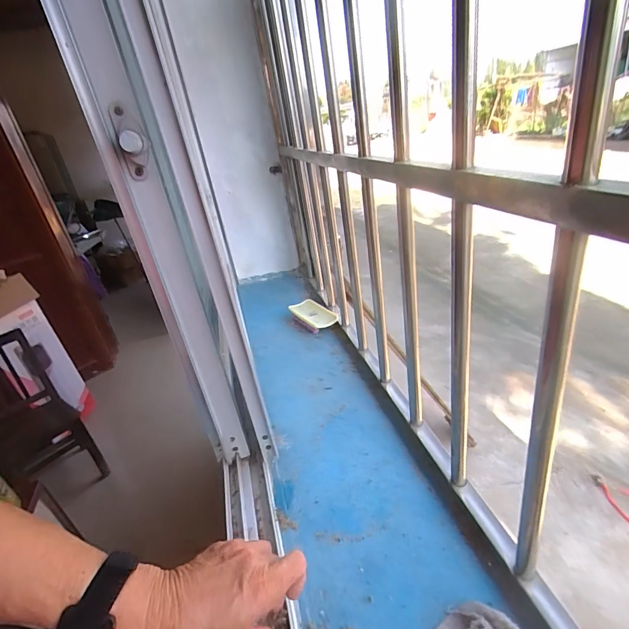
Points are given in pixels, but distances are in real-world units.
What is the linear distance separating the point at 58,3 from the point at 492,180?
355 mm

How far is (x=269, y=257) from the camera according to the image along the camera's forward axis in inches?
47.15

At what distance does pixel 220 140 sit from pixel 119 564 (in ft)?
3.248

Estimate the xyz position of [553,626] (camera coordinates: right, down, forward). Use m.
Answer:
(0.204, 0.266, 0.329)

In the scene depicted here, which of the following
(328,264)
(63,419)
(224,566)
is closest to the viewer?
(224,566)

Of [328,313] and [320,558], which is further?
[328,313]

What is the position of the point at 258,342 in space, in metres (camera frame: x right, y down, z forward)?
(-0.123, 0.062, 0.846)

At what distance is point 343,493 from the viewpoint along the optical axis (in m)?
0.483

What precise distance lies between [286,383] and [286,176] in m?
0.621

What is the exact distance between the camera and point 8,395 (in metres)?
1.699

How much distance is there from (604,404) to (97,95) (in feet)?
7.234

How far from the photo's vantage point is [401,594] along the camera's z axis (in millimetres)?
376

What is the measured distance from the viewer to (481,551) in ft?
1.328

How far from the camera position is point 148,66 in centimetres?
33.6

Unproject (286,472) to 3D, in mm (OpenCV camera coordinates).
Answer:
(-37, 212, 518)

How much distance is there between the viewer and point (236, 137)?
101.7 cm

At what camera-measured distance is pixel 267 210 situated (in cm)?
112.7

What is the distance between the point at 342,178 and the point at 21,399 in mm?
1862

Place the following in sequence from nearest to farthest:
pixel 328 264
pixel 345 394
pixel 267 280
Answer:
pixel 345 394, pixel 328 264, pixel 267 280

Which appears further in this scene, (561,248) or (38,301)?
(38,301)

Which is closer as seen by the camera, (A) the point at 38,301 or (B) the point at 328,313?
(B) the point at 328,313

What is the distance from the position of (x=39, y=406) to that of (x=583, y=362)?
104.46 inches

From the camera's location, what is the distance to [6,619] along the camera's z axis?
0.839 feet
